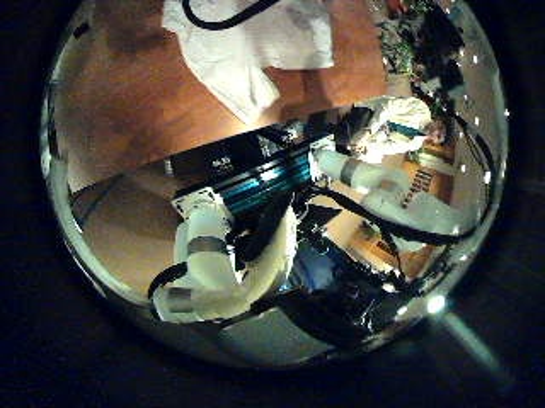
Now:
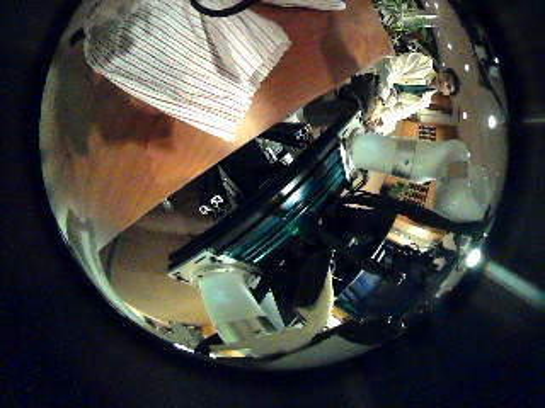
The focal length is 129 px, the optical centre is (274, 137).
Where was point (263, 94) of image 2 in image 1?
[265, 111]
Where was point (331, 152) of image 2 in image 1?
[301, 154]
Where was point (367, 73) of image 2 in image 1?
[363, 107]
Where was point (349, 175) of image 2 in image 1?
[315, 178]
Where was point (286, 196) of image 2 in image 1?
[265, 170]
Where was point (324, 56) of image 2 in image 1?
[303, 97]
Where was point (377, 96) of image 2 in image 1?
[367, 127]
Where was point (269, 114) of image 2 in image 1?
[266, 120]
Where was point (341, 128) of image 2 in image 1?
[314, 141]
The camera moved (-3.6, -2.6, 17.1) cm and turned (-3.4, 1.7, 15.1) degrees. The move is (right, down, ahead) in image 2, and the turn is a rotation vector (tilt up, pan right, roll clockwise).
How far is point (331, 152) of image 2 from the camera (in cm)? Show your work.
Same point in image 1: (301, 154)
Lens distortion: small
Corrected for the turn = (301, 154) rotated by (3.4, -1.7, -15.1) degrees = (299, 139)
Disparity in x = 299 - 331 = -32 px
Pixels from centre = 299 - 274 = 25 px
Depth = (focal length · move right - pixels from centre · move ahead) / disparity = (129 · (-3.6) - 25 · 17.1) / (-32) = (-464.4 - 427.5) / (-32) = -891.9 / (-32) = 27.9 cm
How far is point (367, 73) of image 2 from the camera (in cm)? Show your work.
Same point in image 1: (363, 107)
Lens distortion: too large to triangulate
Depth ≈ 64.0 cm
